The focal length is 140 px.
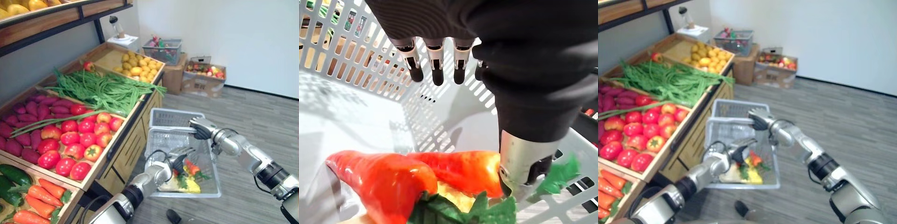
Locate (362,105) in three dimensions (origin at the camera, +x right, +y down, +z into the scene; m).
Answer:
(-0.169, -0.021, 0.266)

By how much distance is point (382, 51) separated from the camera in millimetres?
255

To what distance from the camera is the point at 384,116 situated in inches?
11.07

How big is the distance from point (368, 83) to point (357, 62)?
0.136 feet

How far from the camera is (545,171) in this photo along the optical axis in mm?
77

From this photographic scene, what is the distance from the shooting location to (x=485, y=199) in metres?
0.068

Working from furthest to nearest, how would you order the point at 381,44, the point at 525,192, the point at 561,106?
the point at 381,44 > the point at 525,192 > the point at 561,106

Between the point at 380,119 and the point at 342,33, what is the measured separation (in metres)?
0.148

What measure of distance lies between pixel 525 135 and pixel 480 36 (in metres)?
0.050

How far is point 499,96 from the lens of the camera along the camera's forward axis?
67 mm

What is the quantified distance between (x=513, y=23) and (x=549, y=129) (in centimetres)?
4.6

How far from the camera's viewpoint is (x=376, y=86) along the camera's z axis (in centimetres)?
29.7

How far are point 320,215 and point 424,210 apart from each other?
13.4cm

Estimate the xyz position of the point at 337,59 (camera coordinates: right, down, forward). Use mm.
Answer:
(-196, -96, 241)

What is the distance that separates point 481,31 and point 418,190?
0.082 meters

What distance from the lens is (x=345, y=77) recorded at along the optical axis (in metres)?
0.263

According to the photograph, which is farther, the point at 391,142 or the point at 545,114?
the point at 391,142

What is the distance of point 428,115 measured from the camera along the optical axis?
10.60 inches

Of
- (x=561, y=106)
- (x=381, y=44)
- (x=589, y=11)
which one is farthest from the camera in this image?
(x=381, y=44)

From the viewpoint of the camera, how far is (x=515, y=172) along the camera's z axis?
0.079m

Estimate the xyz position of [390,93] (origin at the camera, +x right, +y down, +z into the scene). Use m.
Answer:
(-0.139, -0.052, 0.319)

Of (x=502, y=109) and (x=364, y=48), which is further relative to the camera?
(x=364, y=48)
